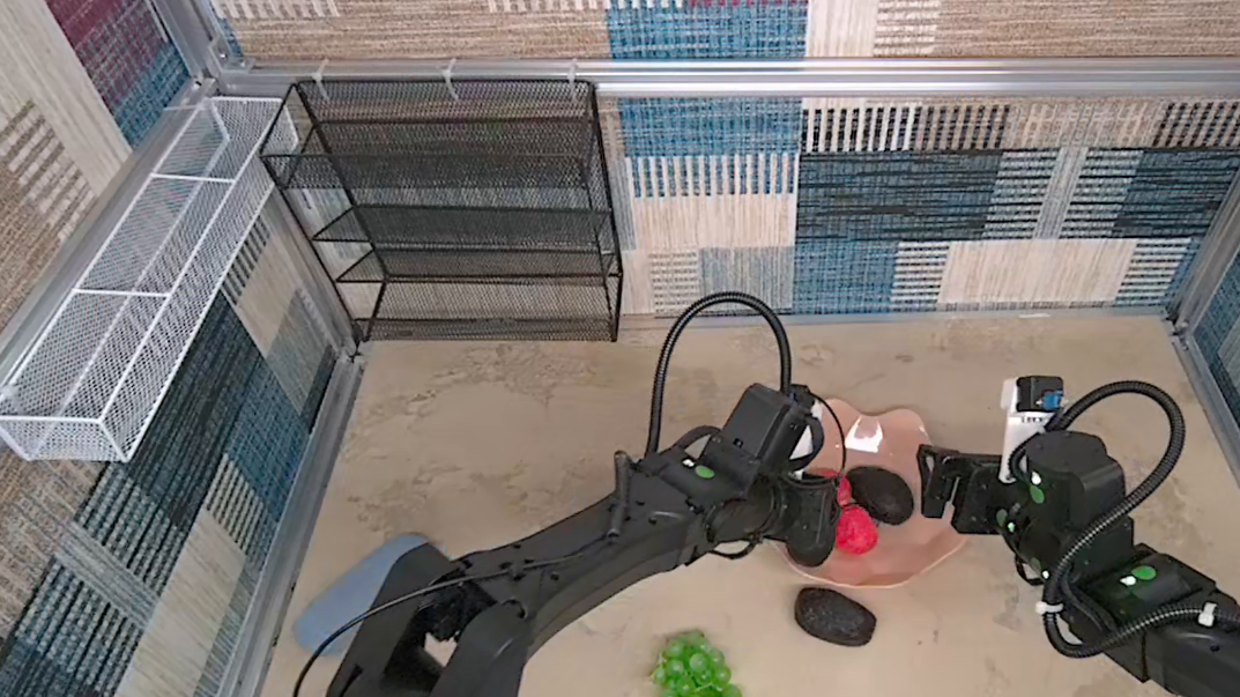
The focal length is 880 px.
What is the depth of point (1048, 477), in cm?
64.0
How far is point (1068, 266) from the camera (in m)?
1.219
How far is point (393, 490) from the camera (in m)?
1.062
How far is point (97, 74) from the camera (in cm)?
80.2
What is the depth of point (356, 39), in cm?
94.2
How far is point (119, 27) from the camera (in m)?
0.827
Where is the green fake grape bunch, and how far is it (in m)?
(698, 692), 0.870 m
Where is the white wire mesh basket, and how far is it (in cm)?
(86, 380), 72.0 cm
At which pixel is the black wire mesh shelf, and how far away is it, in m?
(421, 205), 1.117 m
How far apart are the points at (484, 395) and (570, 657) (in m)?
0.396
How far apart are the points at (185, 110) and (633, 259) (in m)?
0.524
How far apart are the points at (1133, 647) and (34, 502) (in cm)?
85.8
